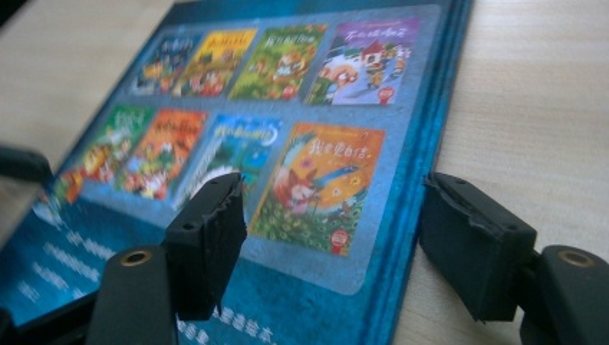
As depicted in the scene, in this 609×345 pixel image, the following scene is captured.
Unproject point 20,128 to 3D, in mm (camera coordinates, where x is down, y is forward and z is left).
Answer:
(-40, 273, 249)

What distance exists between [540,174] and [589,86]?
40 mm

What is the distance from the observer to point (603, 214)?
9.4 cm

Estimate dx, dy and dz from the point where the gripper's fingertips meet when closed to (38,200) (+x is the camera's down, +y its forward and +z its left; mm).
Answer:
(10, 96, 188)

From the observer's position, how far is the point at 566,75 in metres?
0.12

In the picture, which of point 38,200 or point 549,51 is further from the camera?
point 38,200

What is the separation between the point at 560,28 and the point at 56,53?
42.0 centimetres

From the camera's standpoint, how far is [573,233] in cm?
9.5

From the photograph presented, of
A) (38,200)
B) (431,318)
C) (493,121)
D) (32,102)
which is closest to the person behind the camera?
(431,318)

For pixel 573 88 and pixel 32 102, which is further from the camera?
pixel 32 102

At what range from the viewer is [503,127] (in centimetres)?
11.7

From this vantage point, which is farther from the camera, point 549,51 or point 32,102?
point 32,102

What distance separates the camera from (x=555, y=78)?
11.8cm

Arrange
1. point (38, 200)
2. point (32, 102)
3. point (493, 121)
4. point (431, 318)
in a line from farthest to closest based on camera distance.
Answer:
1. point (32, 102)
2. point (38, 200)
3. point (493, 121)
4. point (431, 318)

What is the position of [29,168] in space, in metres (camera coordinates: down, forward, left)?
(-0.003, 0.194, 0.172)

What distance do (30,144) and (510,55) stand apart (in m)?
0.33

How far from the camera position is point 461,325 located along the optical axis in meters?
0.10

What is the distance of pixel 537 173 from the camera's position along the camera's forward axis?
0.347 feet

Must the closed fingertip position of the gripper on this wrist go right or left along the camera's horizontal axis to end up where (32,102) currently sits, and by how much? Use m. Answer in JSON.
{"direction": "left", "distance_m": 0.264}

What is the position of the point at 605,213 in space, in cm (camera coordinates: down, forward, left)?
(1.2, 9.4, -9.2)

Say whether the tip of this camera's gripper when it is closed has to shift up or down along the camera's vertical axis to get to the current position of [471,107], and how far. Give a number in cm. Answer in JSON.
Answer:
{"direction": "up", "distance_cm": 3.5}

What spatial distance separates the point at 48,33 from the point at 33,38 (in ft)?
0.10

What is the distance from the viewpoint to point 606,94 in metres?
0.11

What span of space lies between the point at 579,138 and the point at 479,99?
3.5cm

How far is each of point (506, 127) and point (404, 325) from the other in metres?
0.08

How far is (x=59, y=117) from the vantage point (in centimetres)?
25.5

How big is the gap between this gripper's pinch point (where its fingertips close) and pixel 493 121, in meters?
0.07
